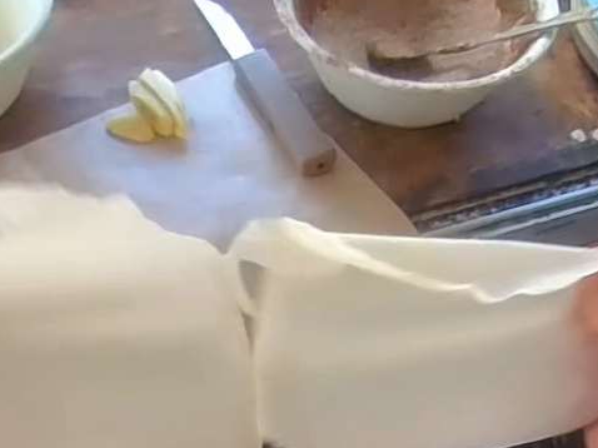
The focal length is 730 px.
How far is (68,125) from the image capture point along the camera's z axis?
17.45 inches

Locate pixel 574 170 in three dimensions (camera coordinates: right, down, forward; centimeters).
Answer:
(16.4, -3.0, 44.4)

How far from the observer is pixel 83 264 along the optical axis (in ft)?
0.857

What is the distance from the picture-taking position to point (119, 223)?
265 mm

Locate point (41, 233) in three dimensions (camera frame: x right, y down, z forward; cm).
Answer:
(-8.8, 0.4, 25.6)

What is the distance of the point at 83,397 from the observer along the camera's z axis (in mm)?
258

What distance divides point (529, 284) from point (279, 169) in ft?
0.604

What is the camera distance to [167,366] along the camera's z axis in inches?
10.62

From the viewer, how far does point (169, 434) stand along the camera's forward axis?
26.6 cm

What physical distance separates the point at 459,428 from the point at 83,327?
6.16 inches

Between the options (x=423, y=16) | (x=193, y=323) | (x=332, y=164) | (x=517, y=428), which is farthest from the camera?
(x=423, y=16)

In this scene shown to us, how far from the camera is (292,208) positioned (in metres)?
0.410

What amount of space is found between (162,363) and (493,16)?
321 millimetres

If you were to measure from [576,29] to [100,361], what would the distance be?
387 millimetres

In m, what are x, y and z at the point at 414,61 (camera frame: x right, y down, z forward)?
(0.071, -0.096, 0.467)

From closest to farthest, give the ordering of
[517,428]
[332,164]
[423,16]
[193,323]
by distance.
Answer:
[193,323]
[517,428]
[332,164]
[423,16]

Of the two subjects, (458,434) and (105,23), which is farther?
(105,23)

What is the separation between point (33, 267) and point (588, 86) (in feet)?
1.212

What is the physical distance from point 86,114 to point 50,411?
0.771ft

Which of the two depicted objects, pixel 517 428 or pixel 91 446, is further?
pixel 517 428

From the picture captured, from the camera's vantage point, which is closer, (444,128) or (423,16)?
(444,128)

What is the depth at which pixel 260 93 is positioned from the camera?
0.449 metres

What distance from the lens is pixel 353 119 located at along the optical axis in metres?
0.454
